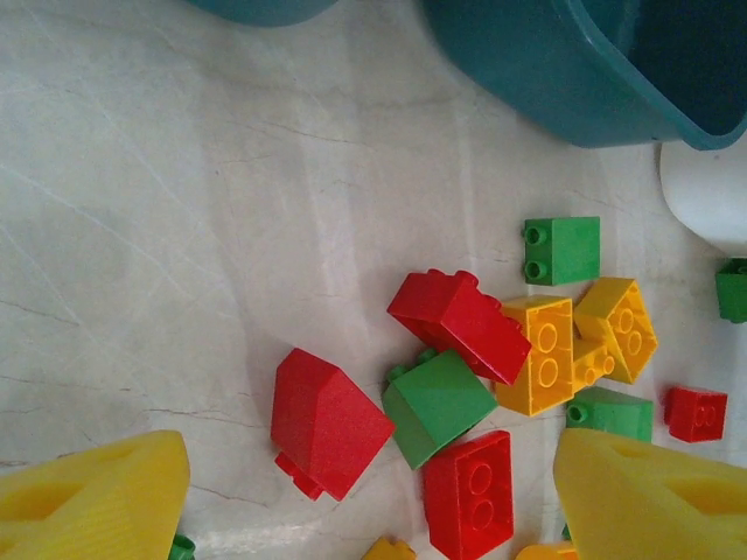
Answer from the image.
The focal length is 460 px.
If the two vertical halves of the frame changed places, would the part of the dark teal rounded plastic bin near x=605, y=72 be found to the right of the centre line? No
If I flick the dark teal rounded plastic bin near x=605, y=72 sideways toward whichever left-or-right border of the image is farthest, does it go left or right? Left
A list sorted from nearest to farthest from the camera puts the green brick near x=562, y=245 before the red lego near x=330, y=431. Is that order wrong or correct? Wrong
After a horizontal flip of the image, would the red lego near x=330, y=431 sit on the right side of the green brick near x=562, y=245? Yes
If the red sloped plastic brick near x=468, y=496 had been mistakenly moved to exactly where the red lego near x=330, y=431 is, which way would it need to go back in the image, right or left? Right
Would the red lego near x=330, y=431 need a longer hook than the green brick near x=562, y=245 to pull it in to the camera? No
